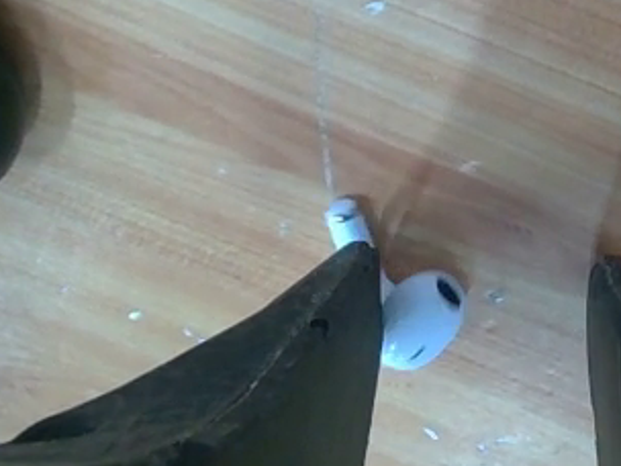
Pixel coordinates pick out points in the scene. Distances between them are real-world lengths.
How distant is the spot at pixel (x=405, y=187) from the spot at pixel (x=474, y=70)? approximately 26 mm
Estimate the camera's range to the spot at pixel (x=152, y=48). approximately 151 mm
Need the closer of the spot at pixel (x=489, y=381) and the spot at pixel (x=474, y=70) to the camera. the spot at pixel (x=474, y=70)
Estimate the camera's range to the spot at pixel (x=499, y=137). approximately 137 mm
